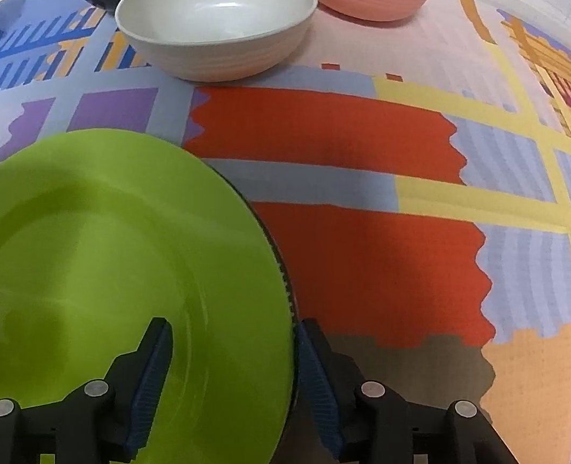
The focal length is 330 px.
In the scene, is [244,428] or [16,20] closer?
[244,428]

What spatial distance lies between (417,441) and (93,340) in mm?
129

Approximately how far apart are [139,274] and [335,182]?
0.11 metres

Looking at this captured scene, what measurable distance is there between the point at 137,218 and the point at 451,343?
0.536ft

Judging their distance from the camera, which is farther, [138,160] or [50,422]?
[138,160]

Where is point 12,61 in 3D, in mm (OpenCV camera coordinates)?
(-254, -171, 203)

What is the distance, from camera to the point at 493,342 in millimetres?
147

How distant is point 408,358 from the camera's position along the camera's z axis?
141mm

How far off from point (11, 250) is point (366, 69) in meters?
0.25

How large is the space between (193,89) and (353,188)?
11.7 centimetres

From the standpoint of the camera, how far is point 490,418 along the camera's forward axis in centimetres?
13.1

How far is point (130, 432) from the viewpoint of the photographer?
2.34 inches

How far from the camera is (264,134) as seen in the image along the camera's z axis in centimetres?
18.1

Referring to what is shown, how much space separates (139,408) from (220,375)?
0.04 metres

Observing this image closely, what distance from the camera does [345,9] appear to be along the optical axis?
0.22 meters

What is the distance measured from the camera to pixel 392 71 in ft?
0.70

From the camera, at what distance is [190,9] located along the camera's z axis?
19.6 centimetres

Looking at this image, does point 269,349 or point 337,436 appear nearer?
point 337,436

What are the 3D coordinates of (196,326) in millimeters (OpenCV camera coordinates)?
(-33, 36, 118)

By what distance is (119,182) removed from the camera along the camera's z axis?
136 mm

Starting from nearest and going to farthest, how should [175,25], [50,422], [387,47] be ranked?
[50,422], [175,25], [387,47]

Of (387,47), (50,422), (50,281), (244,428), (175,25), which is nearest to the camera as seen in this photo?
(50,422)

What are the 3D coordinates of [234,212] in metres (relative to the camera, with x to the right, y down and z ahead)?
(-0.020, -0.008, 0.131)
